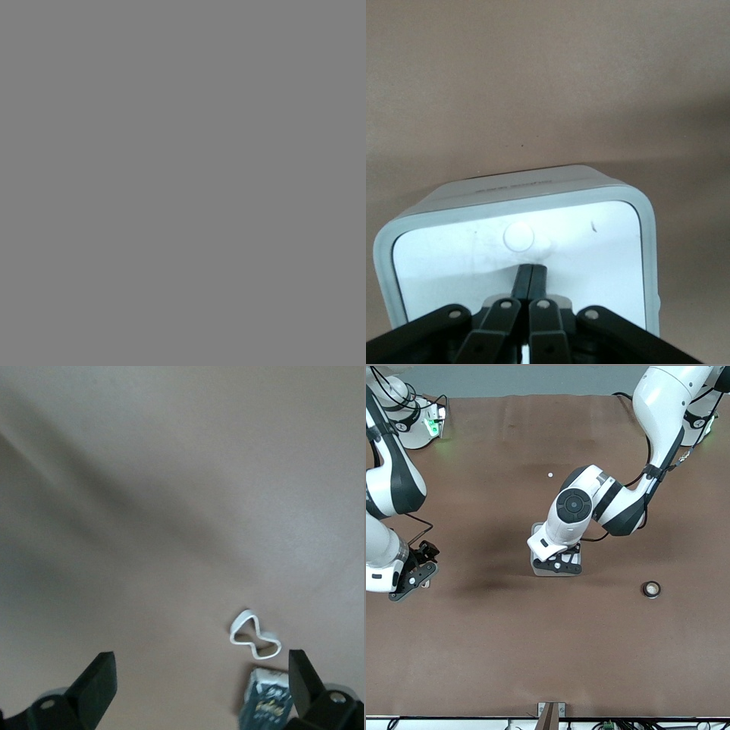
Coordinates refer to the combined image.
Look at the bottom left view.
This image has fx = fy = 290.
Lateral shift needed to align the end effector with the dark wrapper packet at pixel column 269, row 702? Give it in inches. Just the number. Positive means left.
-2.6
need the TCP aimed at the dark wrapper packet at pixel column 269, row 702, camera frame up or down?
down
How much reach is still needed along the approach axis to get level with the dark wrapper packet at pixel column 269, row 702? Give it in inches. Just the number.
5.7
